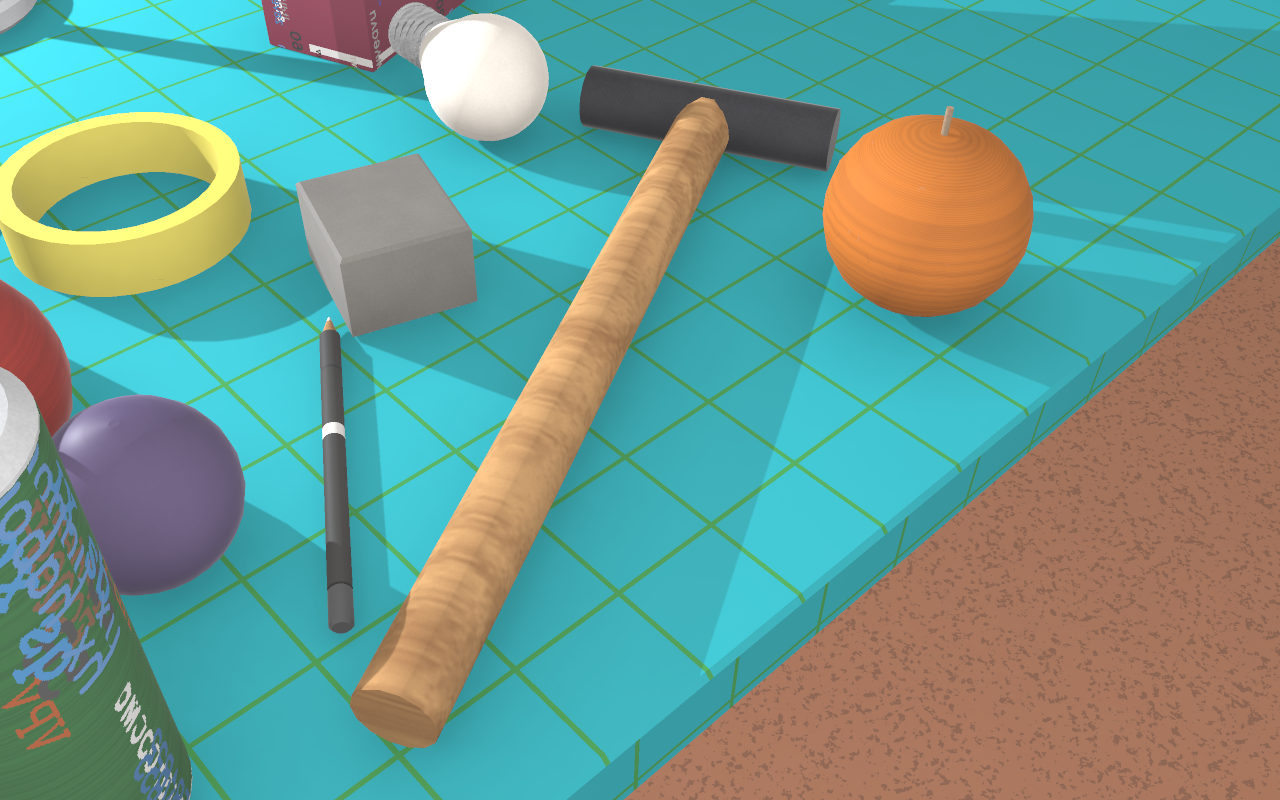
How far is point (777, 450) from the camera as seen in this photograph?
0.410m

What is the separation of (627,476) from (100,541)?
15.7cm

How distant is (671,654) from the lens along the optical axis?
35.0cm

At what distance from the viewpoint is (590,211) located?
506 mm

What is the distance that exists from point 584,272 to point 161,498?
0.198 m

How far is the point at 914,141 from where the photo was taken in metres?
0.424

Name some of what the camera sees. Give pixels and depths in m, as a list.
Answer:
- ball (153,488): 0.326 m

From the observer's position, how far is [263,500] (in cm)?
38.8

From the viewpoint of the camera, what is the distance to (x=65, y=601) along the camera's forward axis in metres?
0.240

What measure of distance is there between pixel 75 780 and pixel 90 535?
2.17 inches

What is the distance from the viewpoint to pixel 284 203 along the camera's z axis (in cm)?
50.5

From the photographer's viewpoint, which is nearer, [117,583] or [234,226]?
[117,583]

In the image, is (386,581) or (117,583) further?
(386,581)

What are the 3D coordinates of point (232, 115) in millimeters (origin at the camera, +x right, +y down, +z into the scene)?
(-183, -128, 554)

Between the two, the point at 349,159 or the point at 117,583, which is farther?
the point at 349,159

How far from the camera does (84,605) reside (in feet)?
0.811

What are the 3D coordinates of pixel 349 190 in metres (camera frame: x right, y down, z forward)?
(-0.106, -0.077, 0.451)

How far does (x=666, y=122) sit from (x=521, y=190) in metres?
0.070
